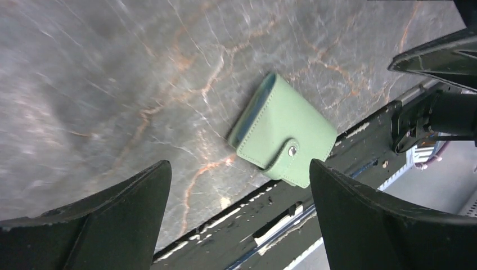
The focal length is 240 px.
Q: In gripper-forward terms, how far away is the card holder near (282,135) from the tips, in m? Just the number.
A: 0.062
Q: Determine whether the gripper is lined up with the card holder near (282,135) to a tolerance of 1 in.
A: no
